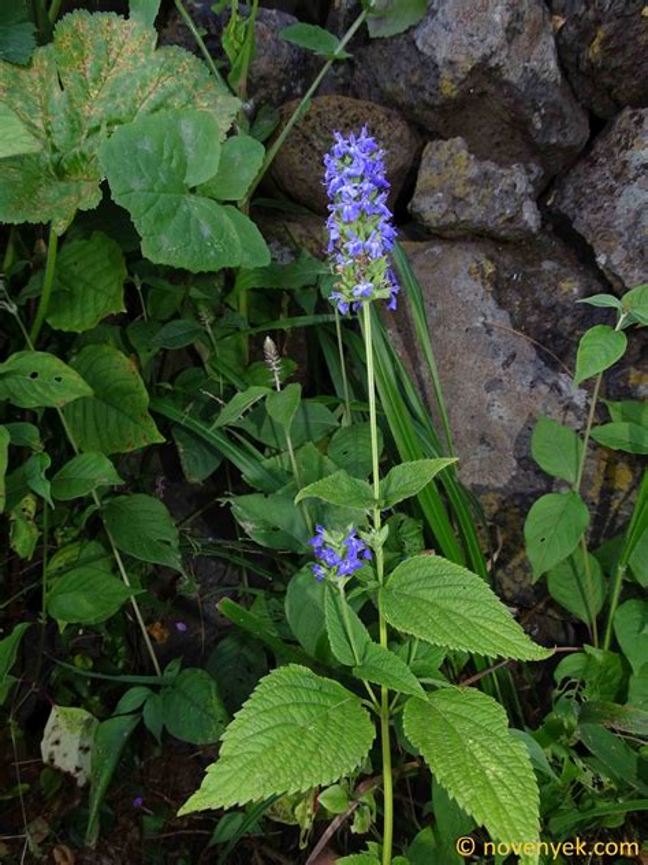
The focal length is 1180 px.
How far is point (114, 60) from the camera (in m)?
0.754
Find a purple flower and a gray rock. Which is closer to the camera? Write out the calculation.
Purple flower: pixel (358, 222), depth: about 60.5 cm
Gray rock: pixel (511, 374), depth: about 87.1 cm
Comparison: 60.5 < 87.1
Closer to the camera: purple flower
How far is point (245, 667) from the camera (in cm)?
79.4
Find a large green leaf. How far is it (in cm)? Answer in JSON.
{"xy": [286, 741], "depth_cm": 57.1}
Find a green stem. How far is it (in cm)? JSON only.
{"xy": [305, 101], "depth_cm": 81.2}
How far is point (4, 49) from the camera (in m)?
0.754
